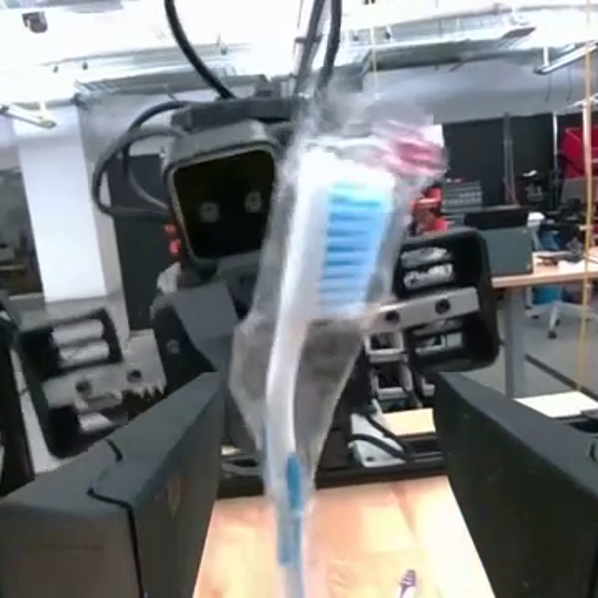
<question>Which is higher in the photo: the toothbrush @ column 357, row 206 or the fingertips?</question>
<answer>the toothbrush @ column 357, row 206</answer>
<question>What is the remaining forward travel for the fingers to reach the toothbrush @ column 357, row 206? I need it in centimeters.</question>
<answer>0.7 centimeters</answer>
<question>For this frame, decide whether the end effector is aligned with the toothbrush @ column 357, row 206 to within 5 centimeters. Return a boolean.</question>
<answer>true</answer>
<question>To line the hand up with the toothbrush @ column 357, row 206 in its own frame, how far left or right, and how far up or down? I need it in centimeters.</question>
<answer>right by 0.5 centimeters, up by 3.6 centimeters</answer>
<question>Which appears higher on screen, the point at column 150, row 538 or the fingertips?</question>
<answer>the fingertips</answer>
